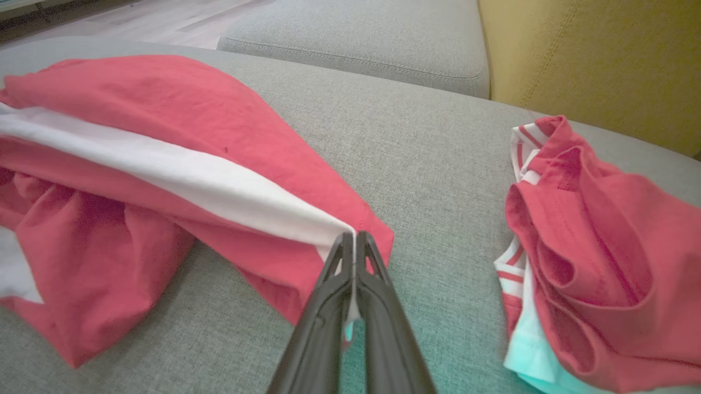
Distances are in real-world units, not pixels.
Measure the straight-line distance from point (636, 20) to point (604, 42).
4 cm
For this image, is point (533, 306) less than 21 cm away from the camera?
yes
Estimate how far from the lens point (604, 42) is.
33 cm
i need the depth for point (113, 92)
14 cm
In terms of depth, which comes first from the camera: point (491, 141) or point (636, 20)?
point (491, 141)
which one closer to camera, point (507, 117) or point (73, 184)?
point (73, 184)
